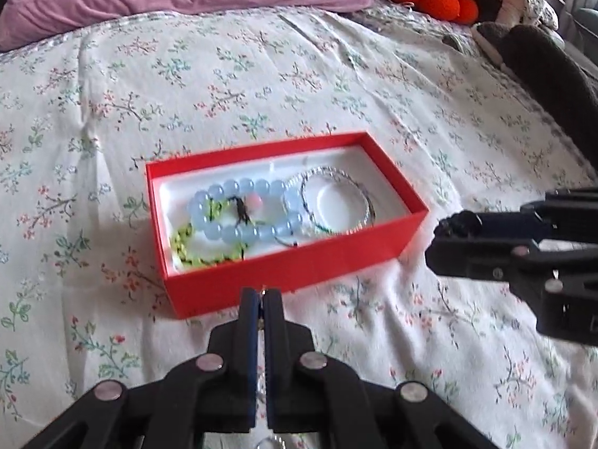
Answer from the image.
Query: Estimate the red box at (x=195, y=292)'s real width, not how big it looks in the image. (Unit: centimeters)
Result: Roughly 10.7 centimeters.
